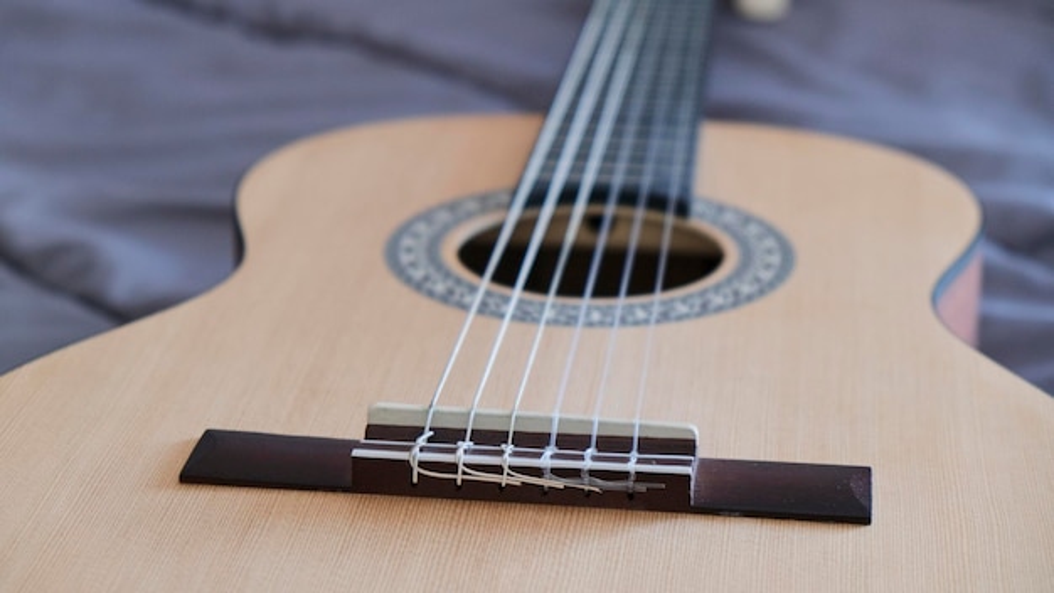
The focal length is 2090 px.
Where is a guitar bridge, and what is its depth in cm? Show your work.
Location: (534, 465)
Endpoints: (196, 450), (867, 486)
Apparent size = √((867 − 196)² + (486 − 450)²) = 672 px
Physical size ≈ 17.3 cm
Depth = focal length × physical size ÷ apparent size = 2090 × 17.3 ÷ 672 = 53.8 cm
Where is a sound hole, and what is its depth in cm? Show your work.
Location: (613, 260)
Endpoints: (458, 253), (721, 253)
Apparent size = 721 − 458 = 263 px
Physical size ≈ 8.9 cm
Depth = focal length × physical size ÷ apparent size = 2090 × 8.9 ÷ 263 = 70.7 cm
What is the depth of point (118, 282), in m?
0.738
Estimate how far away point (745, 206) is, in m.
0.709
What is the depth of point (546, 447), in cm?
54.4
